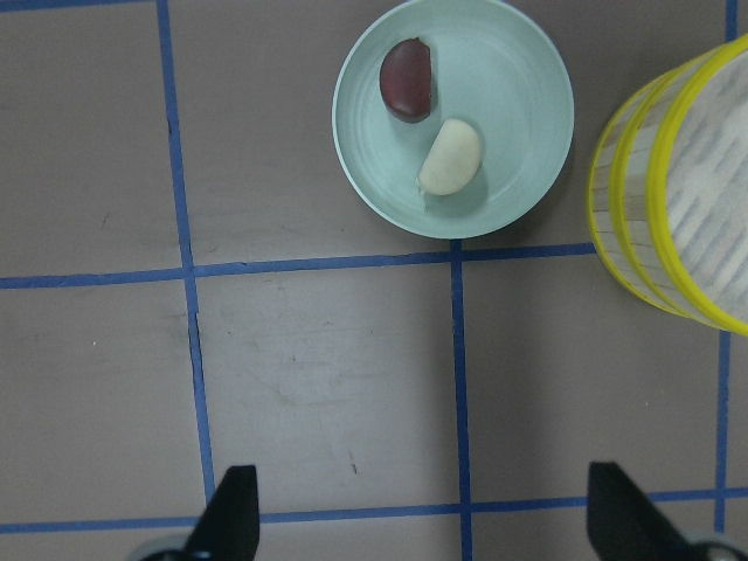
- Could you work out the full three-part move from my fingertips to the pale green plate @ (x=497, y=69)? No need to be exact. Spell it out.
- Ninety millimetres right / two hundred six millimetres up / three hundred twenty-two millimetres forward.
